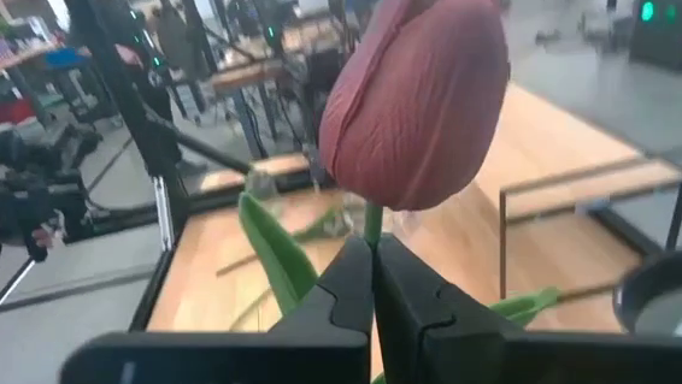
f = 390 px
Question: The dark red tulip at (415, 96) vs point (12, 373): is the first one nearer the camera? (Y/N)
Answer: Y

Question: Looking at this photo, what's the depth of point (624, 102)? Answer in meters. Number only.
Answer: 2.703

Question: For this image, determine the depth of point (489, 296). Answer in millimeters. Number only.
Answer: 526

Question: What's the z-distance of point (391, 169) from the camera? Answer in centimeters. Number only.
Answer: 9.1

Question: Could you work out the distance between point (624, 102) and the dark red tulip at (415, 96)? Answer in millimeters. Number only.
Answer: 3293

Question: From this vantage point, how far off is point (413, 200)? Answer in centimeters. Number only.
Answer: 9.4

